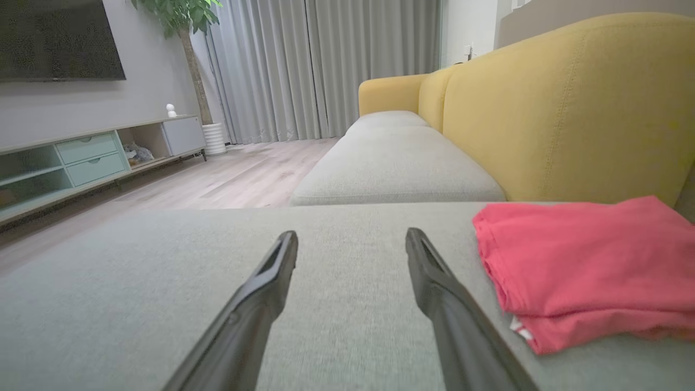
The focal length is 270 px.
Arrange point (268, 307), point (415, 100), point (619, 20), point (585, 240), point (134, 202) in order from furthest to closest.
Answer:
point (415, 100), point (134, 202), point (619, 20), point (585, 240), point (268, 307)

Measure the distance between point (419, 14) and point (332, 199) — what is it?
3.49 meters

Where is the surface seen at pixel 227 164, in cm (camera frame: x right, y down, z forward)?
(-123.2, -53.7, 274.0)

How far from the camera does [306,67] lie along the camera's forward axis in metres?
3.48

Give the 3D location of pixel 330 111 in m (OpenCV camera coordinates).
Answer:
(-0.234, -1.448, 3.670)

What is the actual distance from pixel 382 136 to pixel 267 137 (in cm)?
310.8

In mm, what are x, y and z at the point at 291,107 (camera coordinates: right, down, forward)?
(-786, -1524, 3705)

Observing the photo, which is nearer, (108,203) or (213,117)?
(108,203)

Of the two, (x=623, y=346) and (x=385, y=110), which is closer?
(x=623, y=346)

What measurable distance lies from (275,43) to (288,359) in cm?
406.0

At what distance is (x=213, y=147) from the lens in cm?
322.5

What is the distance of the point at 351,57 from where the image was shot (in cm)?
337.2

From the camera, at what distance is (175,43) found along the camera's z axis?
2932 mm

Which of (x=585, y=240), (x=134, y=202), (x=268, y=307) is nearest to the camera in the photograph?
(x=268, y=307)

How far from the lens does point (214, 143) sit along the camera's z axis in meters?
3.21

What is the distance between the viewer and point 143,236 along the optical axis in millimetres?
439

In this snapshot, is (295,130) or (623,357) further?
(295,130)

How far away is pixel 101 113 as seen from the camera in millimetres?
2154

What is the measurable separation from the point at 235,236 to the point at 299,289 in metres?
0.18

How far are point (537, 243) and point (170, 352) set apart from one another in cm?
34.6

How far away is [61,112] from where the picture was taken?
1.86 meters

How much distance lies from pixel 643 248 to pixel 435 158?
2.027ft

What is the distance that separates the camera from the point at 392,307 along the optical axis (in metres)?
0.24
